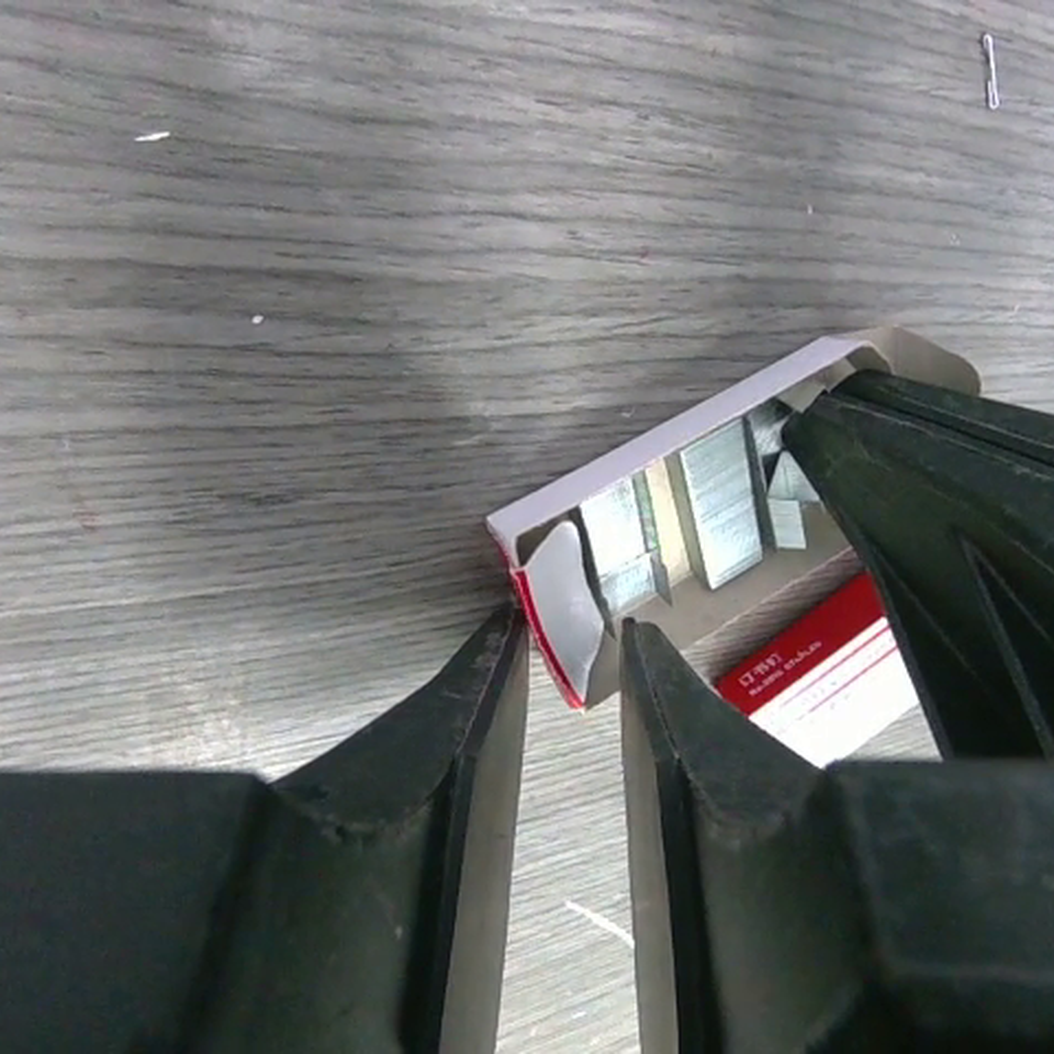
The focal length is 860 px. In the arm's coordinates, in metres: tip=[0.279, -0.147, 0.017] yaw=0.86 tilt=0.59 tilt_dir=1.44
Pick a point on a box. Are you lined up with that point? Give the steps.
Box: pixel (686, 532)
Spot straight below the gripper: (570, 628)
Gap right in the image ≈ 0.027 m
Gap up in the image ≈ 0.009 m
Image right, in the arm's axes = (cos(yaw), sin(yaw)) = (cos(0.86), sin(0.86)) = (0.652, 0.758)
Image up, in the arm's axes = (-sin(yaw), cos(yaw)) = (-0.758, 0.652)
Move = gap right × image right + gap up × image up = 0.027 × (0.652, 0.758) + 0.009 × (-0.758, 0.652) = (0.011, 0.026) m
New position = tip + move = (0.279, -0.147) + (0.011, 0.026) = (0.290, -0.121) m
Length of the move = √(0.011² + 0.026²) = 0.028 m
Lined up (within 0.02 m)? 0.028 ≥ 0.02, so no
